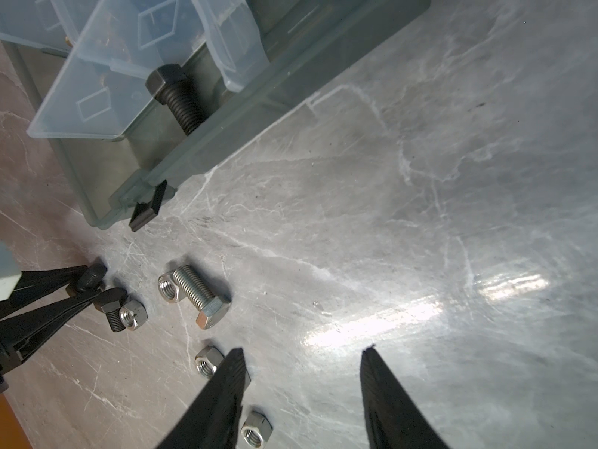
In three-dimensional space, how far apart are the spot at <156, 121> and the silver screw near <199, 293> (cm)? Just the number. 12.7
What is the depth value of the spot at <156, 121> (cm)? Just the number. 19.2
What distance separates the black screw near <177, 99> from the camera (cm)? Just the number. 15.8
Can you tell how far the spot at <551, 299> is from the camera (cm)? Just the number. 11.7
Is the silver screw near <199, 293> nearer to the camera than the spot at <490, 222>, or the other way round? spot at <490, 222>
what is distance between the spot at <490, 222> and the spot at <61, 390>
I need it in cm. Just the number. 61.0
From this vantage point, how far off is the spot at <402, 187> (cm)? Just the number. 13.3
